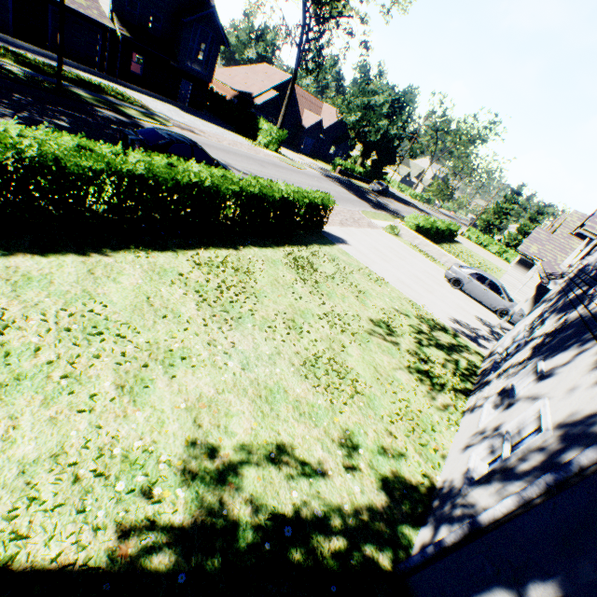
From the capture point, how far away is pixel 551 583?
2.93 meters

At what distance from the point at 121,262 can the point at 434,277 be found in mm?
16999

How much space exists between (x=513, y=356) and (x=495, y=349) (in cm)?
322

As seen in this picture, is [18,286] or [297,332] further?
[297,332]

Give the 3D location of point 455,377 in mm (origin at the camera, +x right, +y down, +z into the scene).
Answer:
(4817, 2416, 9148)

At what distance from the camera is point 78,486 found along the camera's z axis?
338cm

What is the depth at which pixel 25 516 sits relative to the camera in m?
3.02

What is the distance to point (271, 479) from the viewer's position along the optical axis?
436 cm

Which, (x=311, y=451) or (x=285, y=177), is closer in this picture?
(x=311, y=451)

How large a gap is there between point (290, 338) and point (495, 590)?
5.15m

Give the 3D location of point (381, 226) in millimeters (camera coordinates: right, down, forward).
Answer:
(6839, -5922, 24453)

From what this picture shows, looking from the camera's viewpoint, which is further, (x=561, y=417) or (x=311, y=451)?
(x=311, y=451)

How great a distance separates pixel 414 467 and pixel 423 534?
1267 millimetres

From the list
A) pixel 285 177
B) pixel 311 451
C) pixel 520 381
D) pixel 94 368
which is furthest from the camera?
pixel 285 177

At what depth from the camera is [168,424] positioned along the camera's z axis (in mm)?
4352

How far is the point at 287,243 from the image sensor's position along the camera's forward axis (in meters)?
12.3

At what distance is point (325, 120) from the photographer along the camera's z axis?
164 ft

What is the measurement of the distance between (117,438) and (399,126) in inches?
2186

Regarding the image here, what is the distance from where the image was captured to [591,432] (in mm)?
3045

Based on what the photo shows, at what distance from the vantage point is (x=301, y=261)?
37.3ft

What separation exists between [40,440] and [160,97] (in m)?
35.3

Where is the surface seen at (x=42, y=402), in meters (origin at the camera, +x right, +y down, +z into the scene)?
(-3.34, 1.36, 3.89)

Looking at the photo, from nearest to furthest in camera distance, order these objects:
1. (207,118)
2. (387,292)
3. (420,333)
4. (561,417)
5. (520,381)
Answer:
(561,417) < (520,381) < (420,333) < (387,292) < (207,118)
